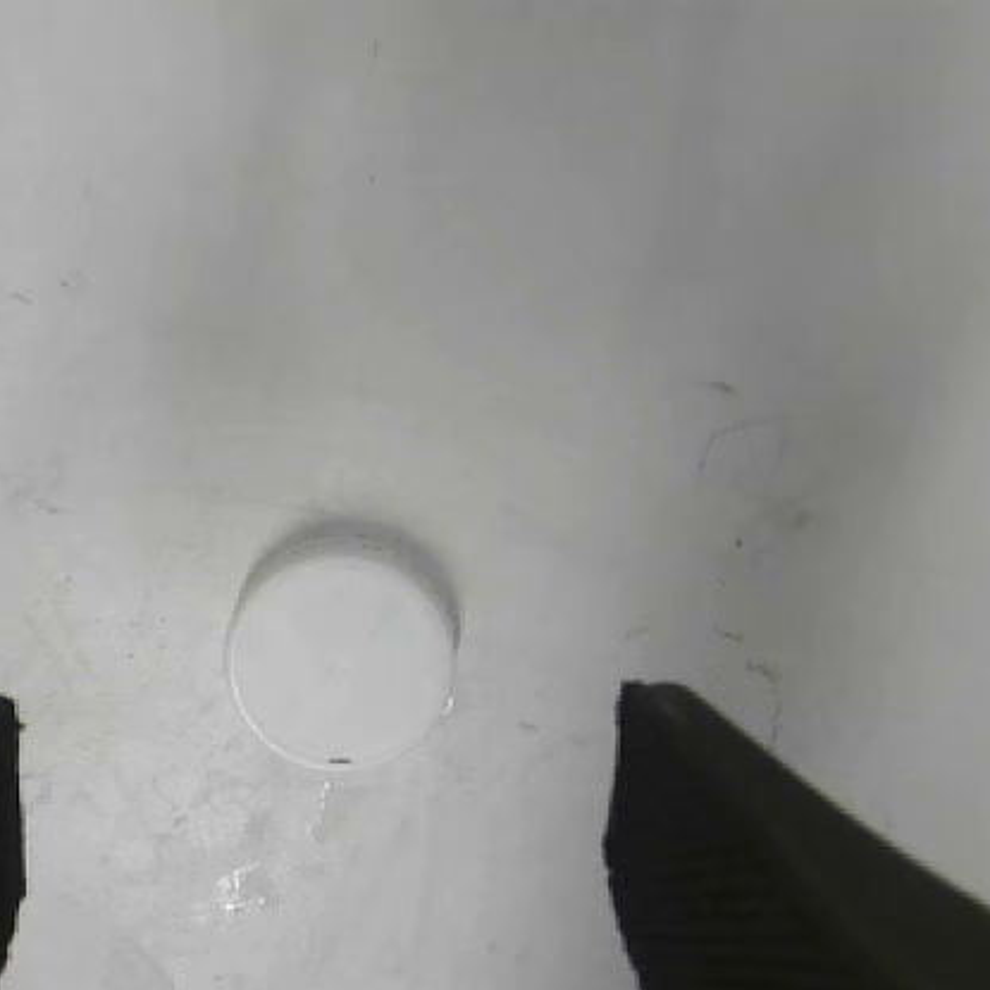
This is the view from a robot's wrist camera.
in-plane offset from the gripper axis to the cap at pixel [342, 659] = right by 5 mm, down by 31 mm
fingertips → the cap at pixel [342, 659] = 81 mm
